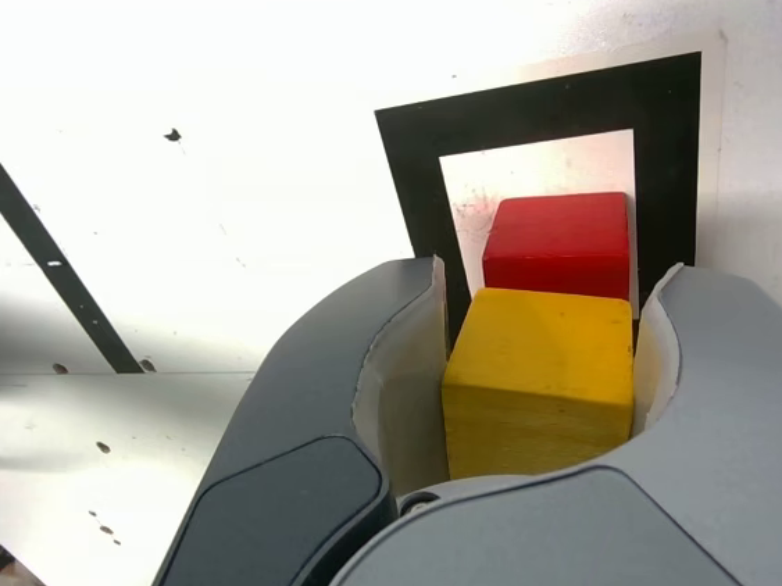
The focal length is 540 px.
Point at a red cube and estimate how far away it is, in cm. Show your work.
Position in the image: (557, 242)
Edges: (485, 245), (631, 245)
Size in pixels = 631 - 485 = 146 px
True size ≈ 4.0 cm
Depth = focal length · true size / size in pixels = 540 · 4.0 / 146 = 14.8 cm
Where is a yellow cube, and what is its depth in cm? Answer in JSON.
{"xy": [539, 382], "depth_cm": 10.8}
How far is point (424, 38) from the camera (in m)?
0.161
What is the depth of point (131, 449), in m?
0.338
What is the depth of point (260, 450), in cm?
7.5
